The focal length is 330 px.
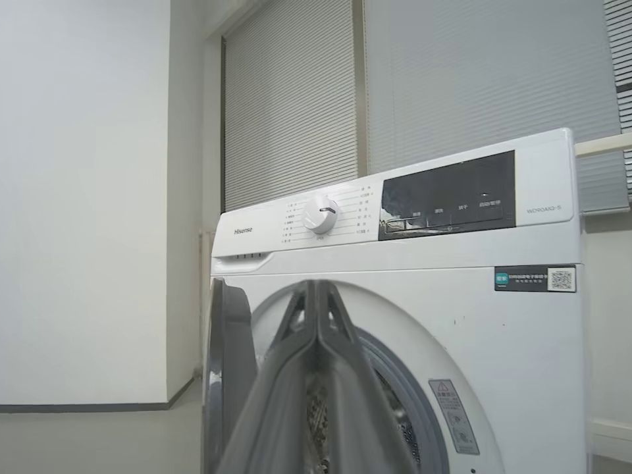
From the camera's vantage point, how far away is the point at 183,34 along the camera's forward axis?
6.852 ft

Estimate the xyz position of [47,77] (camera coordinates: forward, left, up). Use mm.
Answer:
(1815, 1605, 955)

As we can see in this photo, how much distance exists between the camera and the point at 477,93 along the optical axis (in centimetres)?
107.8

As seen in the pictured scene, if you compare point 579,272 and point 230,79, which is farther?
point 230,79

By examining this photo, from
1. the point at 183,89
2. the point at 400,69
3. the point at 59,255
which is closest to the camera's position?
the point at 400,69

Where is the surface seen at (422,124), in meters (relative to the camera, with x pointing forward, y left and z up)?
(1.204, -0.398, 0.420)

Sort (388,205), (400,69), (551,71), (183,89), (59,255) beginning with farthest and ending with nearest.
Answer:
1. (183,89)
2. (59,255)
3. (400,69)
4. (551,71)
5. (388,205)

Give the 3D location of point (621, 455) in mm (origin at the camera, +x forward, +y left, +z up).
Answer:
(825, -807, -579)

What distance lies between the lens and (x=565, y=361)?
0.270m

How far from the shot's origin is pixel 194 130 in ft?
7.389

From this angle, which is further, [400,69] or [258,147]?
[258,147]

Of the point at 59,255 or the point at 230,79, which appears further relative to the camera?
the point at 230,79

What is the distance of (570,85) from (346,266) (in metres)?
0.962

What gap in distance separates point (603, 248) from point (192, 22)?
8.547 ft

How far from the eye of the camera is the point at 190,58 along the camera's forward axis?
2.181 meters

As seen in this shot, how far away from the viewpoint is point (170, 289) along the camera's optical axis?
76.21 inches

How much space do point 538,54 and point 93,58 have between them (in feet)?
7.447

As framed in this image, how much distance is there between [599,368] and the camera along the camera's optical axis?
2.800 ft

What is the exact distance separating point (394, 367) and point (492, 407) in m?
0.100

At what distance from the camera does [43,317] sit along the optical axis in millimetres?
1823

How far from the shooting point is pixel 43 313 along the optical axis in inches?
71.68

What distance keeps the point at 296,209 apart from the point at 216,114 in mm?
2096

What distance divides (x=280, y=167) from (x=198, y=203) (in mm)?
820
